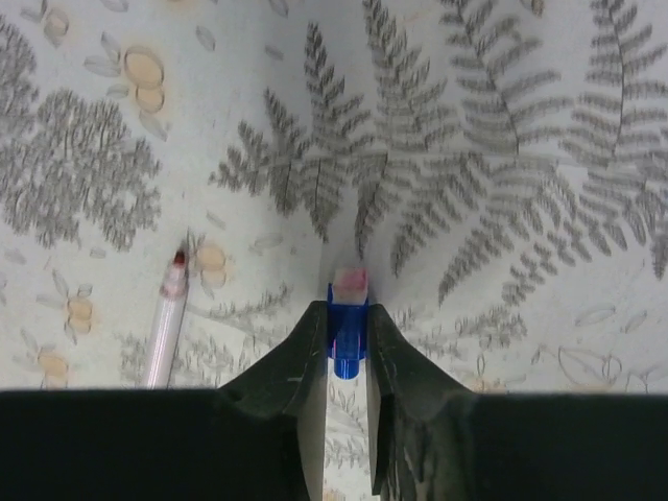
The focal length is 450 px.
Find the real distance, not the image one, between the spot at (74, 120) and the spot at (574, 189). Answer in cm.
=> Somewhere around 14.7cm.
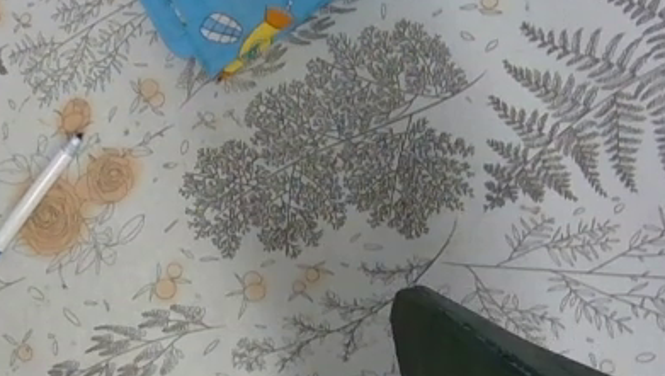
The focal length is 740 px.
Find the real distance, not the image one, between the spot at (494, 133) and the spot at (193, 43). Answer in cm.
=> Somewhere around 15.3cm.
